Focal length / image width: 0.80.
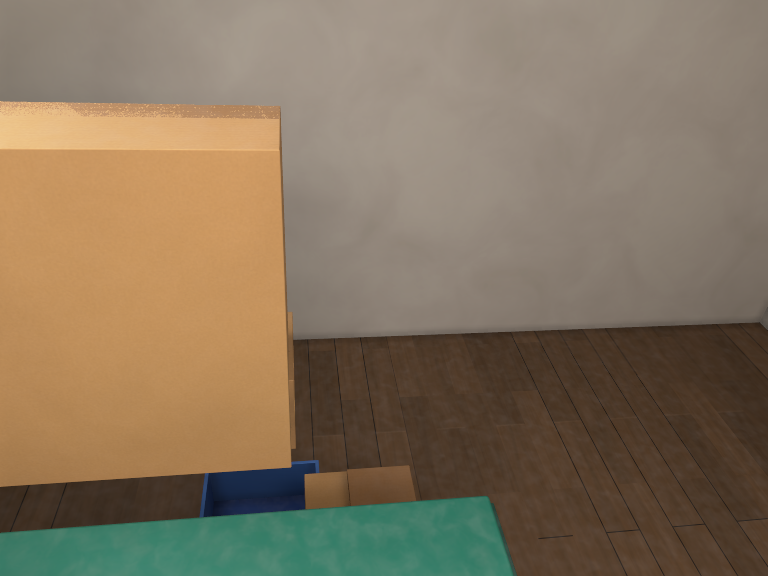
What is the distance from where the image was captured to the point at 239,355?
1113 millimetres

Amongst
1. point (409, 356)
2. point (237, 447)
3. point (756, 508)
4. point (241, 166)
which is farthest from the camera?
point (409, 356)

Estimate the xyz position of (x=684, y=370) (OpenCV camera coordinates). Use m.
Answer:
(1.358, 0.373, 2.806)

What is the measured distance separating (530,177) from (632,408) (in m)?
1.048

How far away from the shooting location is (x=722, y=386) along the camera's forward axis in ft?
8.961

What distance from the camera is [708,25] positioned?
88.92 inches

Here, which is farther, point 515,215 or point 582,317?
point 582,317

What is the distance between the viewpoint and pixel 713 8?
2226mm

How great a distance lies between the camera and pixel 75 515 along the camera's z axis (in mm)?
2018

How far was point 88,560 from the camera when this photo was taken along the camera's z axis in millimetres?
1105

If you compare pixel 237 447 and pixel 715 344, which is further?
pixel 715 344

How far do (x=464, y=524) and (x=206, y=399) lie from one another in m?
0.553

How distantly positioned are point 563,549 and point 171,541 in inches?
53.78

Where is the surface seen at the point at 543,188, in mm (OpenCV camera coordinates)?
(655, -409, 2550)

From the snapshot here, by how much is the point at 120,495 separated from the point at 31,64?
1.456 m

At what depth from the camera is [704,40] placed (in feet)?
7.508

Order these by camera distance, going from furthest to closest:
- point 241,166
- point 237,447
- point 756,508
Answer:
point 756,508 → point 237,447 → point 241,166

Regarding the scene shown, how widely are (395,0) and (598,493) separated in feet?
6.055

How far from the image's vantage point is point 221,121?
989mm

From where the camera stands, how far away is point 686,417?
2558mm

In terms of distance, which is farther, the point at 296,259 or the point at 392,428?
the point at 296,259

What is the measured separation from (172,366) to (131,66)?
1.392 meters

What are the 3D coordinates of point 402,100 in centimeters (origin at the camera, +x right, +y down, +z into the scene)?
(6.7, -68.4, 226.5)
